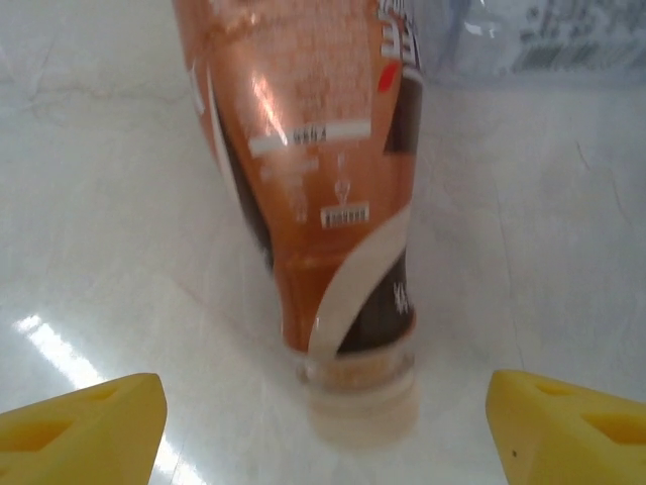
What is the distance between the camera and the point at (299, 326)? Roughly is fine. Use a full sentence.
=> In camera coordinates, the point at (299, 326) has a depth of 0.10 meters.
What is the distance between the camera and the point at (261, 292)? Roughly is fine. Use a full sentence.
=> In camera coordinates, the point at (261, 292) has a depth of 0.13 meters.
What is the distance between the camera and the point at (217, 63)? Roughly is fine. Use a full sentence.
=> In camera coordinates, the point at (217, 63) has a depth of 0.08 meters.
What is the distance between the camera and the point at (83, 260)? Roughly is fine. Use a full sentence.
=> In camera coordinates, the point at (83, 260) has a depth of 0.13 meters.
